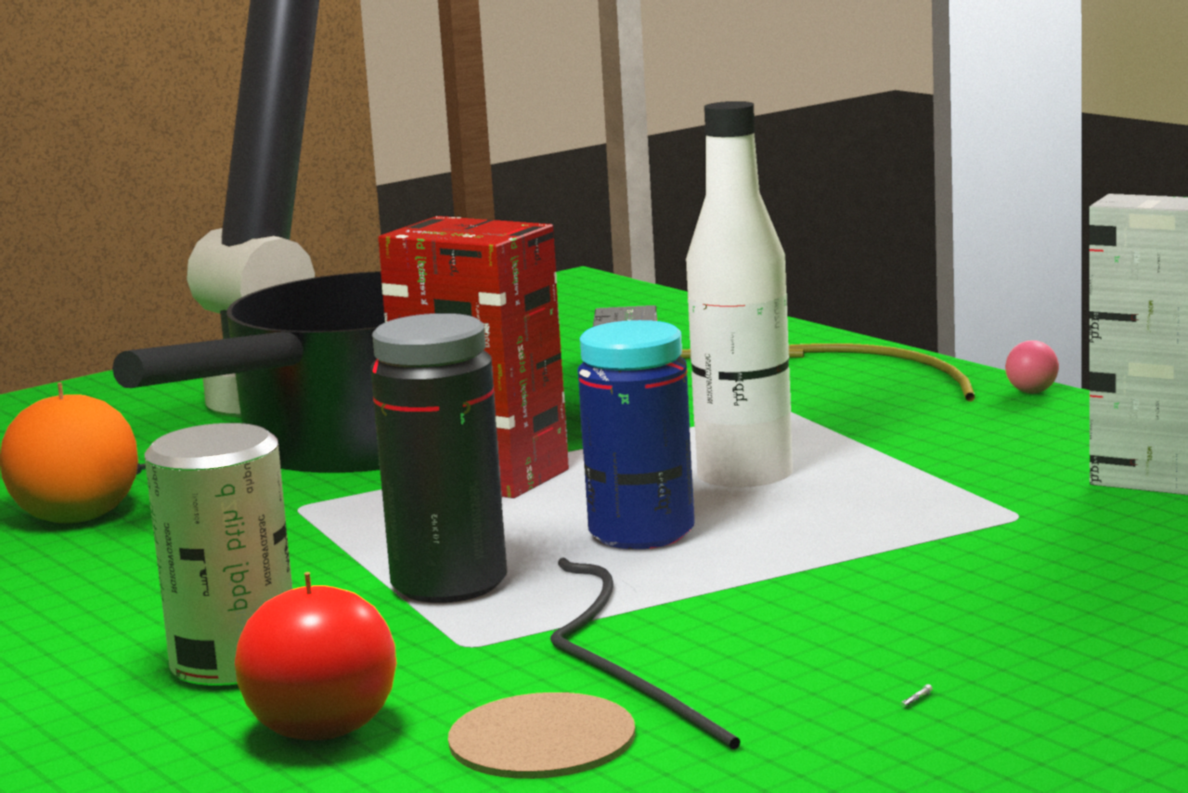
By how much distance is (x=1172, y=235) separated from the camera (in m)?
1.309

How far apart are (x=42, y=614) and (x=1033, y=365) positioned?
0.677 m

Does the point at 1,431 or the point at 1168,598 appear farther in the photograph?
the point at 1,431

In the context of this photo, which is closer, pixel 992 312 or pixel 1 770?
pixel 1 770

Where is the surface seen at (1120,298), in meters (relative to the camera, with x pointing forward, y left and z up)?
(1.335, -0.306, 0.057)

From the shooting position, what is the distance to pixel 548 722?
3.543 ft

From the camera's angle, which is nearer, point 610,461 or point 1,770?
point 1,770

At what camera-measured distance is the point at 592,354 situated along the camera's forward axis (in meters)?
1.288

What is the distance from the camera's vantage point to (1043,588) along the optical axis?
1219mm

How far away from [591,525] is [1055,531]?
264mm

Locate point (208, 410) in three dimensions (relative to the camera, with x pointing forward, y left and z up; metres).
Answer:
(1.649, 0.277, -0.010)

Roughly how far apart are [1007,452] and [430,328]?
41.6cm

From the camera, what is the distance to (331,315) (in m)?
1.622

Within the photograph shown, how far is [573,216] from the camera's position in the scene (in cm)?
591.7

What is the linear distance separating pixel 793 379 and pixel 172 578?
0.617m

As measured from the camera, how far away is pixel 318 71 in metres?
3.142

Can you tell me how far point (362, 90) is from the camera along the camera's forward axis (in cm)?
318.8
